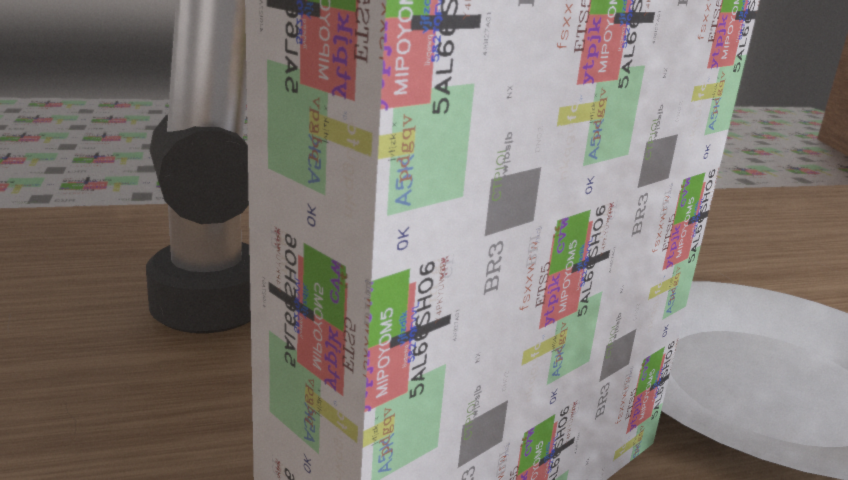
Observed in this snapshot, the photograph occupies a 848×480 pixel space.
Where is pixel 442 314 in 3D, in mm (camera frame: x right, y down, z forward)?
(5, 21, 207)

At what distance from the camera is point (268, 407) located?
238mm

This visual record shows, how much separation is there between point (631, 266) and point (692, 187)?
0.150 ft

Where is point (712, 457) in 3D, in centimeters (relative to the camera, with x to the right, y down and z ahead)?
(14.3, 10.7, 35.9)

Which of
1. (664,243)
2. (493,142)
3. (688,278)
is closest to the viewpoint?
(493,142)

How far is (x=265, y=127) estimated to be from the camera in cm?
20.3

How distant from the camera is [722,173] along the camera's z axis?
12.735ft

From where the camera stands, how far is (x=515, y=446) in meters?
0.264

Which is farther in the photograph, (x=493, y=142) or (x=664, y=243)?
(x=664, y=243)

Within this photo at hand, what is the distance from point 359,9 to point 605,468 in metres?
0.249

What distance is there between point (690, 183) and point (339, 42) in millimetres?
179

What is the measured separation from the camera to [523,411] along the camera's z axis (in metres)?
0.260

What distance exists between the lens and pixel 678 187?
28.8 centimetres

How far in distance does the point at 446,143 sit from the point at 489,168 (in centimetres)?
2.0

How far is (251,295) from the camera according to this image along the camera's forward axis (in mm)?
230

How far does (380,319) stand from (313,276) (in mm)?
25

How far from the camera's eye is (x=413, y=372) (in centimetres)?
20.7

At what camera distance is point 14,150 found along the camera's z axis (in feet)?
10.927

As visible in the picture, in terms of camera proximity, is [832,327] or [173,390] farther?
[832,327]

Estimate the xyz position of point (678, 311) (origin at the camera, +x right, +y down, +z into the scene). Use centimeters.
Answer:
(11.6, 3.3, 33.0)

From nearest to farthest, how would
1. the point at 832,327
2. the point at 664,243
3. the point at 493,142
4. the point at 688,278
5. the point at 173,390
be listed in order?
the point at 493,142
the point at 664,243
the point at 688,278
the point at 173,390
the point at 832,327
